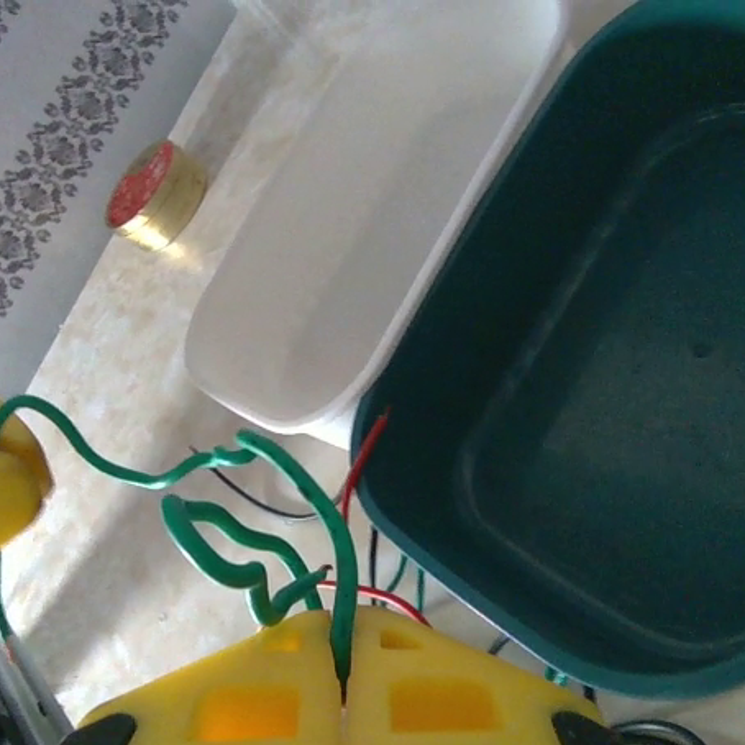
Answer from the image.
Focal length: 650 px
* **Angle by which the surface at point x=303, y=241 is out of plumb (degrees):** 8
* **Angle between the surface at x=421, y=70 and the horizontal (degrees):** 81
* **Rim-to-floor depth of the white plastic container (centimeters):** 6.9
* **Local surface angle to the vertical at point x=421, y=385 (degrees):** 5
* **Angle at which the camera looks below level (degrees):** 44
